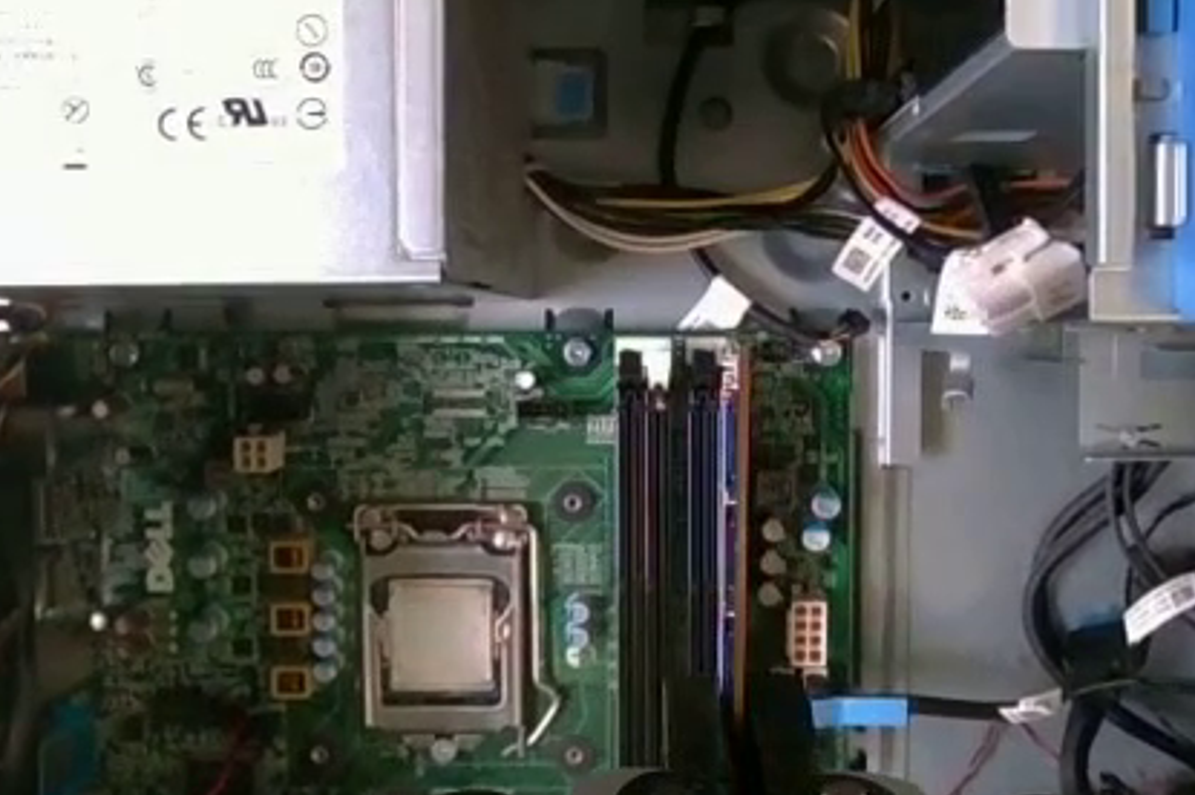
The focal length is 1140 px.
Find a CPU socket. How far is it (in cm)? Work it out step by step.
Pixel: (447, 568)
Endpoints: (446, 505), (446, 733)
Size in pixels = 733 − 505 = 228 px
Actual size ≈ 6.6 cm
Distance = focal length × actual size / size in pixels = 1140 × 6.6 / 228 = 33.0 cm
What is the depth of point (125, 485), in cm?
33.3
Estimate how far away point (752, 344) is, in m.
0.330
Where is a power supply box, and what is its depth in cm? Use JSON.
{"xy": [76, 38], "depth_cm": 18.6}
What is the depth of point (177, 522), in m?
0.333
